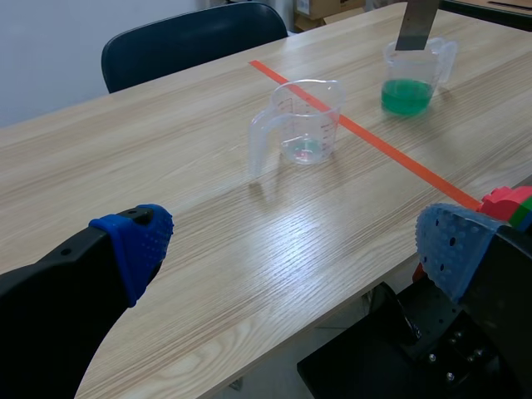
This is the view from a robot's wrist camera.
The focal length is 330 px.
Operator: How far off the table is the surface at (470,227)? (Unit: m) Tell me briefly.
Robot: The surface at (470,227) is 0.223 metres above the table.
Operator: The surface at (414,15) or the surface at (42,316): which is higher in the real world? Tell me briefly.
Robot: The one that's higher is the surface at (42,316).
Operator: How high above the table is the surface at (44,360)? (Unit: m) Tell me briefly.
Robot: The surface at (44,360) is 0.223 metres above the table.
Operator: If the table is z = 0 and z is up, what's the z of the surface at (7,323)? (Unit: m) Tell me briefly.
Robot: The surface at (7,323) is 0.236 metres above the table.
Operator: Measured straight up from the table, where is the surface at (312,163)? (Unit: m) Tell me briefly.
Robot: The surface at (312,163) is 0.000 metres above the table.
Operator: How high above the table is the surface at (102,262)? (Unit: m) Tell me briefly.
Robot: The surface at (102,262) is 0.223 metres above the table.
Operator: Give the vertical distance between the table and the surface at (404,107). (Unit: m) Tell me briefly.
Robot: Relative to the table, the height of the surface at (404,107) is 0.016 metres.
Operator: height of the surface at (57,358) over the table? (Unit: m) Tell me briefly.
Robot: Relative to the table, the height of the surface at (57,358) is 0.220 metres.
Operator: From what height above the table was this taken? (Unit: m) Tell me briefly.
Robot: The lens's height over the table is 0.290 metres.
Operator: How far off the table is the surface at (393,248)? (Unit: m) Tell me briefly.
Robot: The surface at (393,248) is 0.000 metres above the table.
